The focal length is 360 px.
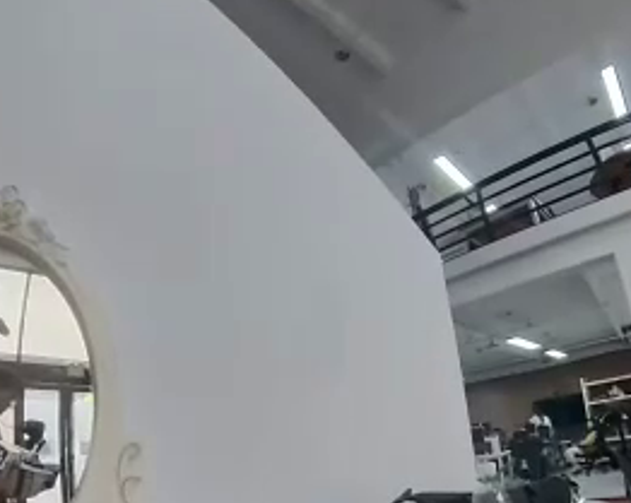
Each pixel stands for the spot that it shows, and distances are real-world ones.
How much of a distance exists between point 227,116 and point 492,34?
3.89 meters

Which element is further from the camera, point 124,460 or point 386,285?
point 386,285

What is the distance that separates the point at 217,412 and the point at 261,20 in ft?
14.13

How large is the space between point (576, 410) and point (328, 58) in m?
5.93

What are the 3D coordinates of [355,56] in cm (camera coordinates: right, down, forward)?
(41.3, -226.3, 418.6)

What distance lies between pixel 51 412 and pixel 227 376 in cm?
35.8

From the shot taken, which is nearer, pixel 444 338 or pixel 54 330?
pixel 54 330

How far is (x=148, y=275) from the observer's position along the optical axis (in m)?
0.74

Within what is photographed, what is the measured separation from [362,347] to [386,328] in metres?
0.17

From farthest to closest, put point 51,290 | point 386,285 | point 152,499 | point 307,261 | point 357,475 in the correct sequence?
point 386,285, point 307,261, point 357,475, point 51,290, point 152,499

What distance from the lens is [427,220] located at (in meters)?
4.32

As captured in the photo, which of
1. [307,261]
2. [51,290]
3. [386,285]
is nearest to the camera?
[51,290]

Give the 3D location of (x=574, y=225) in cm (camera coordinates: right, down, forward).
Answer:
(219.7, -33.7, 277.1)

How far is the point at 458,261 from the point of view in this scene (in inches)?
138.19

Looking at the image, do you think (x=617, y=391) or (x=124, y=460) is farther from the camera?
(x=617, y=391)

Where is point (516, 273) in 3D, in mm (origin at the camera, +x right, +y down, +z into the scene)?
(1845, 131, 3103)

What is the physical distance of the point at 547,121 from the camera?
4.32 metres

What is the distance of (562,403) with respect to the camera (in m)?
4.55

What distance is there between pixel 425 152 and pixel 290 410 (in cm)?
477.4

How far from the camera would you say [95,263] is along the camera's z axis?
2.223 ft

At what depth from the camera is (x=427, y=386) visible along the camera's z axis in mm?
1296

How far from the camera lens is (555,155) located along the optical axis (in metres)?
3.31

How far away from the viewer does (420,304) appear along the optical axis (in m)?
1.50
